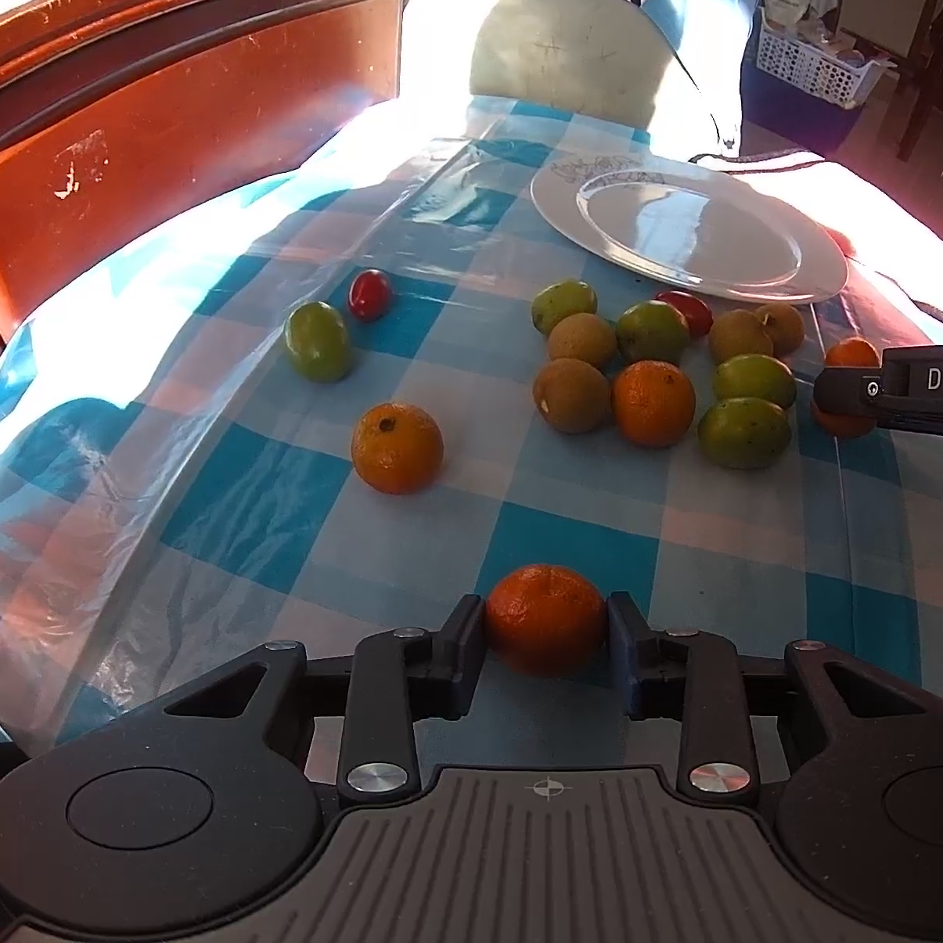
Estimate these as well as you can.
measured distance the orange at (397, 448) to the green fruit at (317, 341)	68 mm
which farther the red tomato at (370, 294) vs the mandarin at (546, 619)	the red tomato
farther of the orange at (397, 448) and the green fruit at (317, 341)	the green fruit
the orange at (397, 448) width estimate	31 mm
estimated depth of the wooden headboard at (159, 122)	223 mm
